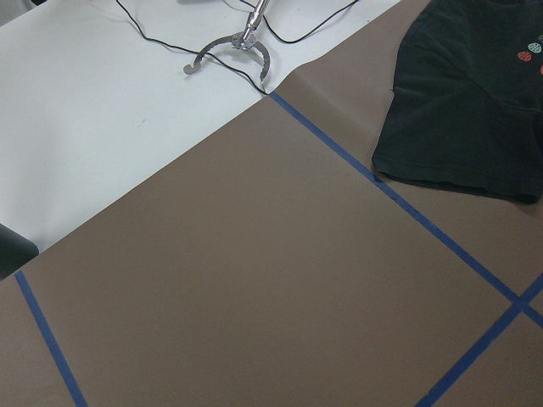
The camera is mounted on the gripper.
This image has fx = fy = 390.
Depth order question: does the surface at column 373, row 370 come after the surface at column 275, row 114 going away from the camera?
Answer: no
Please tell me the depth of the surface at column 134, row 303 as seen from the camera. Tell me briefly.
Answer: Around 44.6cm.
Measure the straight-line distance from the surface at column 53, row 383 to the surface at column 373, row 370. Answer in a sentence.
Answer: The distance is about 33.2cm.
